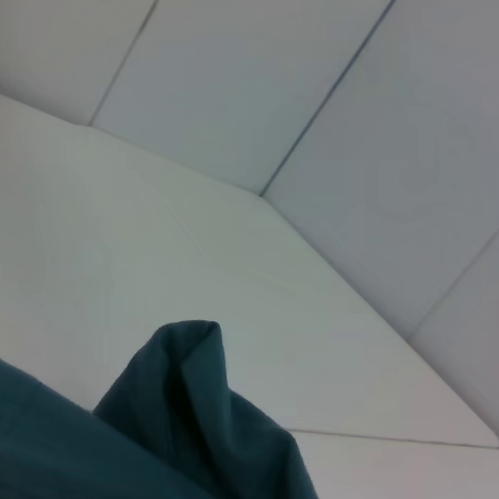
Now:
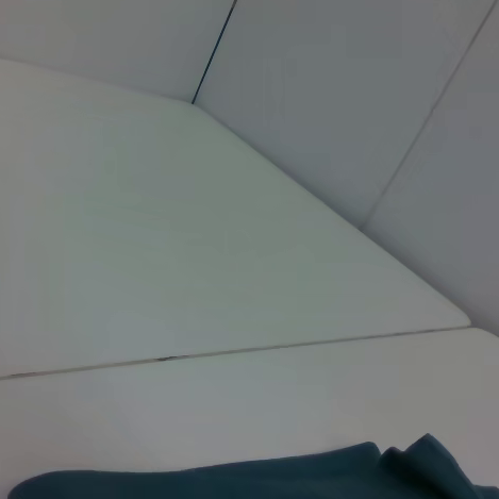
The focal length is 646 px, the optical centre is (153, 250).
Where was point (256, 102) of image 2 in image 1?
[323, 205]
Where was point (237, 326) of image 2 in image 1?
[300, 406]
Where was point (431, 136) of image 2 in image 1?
[485, 267]
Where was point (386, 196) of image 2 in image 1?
[435, 313]
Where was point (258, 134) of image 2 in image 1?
[319, 234]
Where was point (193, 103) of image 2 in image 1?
[261, 196]
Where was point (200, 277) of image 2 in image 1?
[269, 356]
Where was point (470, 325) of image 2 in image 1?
out of view
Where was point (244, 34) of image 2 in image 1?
[320, 143]
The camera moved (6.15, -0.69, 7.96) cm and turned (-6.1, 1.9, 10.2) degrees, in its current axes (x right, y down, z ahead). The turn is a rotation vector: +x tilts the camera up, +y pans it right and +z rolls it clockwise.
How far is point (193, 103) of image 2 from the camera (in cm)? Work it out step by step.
Same point in image 1: (261, 196)
Lens distortion: small
With the camera's turn undone = (261, 196) rotated by (6.1, -1.9, -10.2) degrees = (223, 110)
Parallax in x = 223 - 193 = 30 px
Pixels from centre = 223 - 153 = 70 px
Depth = (focal length * move right - pixels from centre * move ahead) / parallax = (646 * 6.15 - 70 * 7.96) / 30 = (3972.9 - 557.2) / 30 = 3415.7 / 30 = 113.9 cm
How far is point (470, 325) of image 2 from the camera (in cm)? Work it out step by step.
Same point in image 1: out of view, so can't triangulate
Depth: about 73.6 cm
